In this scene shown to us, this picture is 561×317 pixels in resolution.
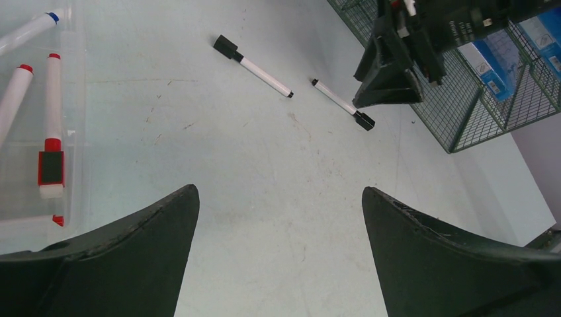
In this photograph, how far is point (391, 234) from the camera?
10.9cm

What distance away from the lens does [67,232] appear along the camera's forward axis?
19.5cm

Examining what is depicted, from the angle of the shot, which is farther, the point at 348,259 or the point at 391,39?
the point at 348,259

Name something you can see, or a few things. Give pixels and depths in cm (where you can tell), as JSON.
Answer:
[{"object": "pale mint-green table", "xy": [264, 251], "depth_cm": 26.2}, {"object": "dark wire-mesh tray", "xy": [463, 125]}, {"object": "blue box", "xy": [491, 63], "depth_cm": 40.4}]

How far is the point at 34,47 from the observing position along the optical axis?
0.223 metres

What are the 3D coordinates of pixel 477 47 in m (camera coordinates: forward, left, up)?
(0.399, -0.277, 0.159)

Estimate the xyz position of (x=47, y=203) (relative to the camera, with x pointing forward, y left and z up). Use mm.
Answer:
(195, 162, -30)

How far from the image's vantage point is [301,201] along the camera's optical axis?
0.987ft

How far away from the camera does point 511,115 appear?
0.410 metres

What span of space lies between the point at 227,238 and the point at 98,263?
0.185 meters

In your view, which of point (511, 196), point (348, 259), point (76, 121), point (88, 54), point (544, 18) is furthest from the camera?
point (511, 196)

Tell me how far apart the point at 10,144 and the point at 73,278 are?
199 mm

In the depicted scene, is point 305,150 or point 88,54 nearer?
point 88,54

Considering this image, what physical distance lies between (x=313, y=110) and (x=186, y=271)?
23.1 centimetres

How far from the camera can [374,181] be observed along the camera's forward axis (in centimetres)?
36.6

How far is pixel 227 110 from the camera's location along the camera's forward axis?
0.295 m

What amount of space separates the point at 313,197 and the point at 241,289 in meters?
0.120

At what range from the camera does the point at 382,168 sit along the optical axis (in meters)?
0.384
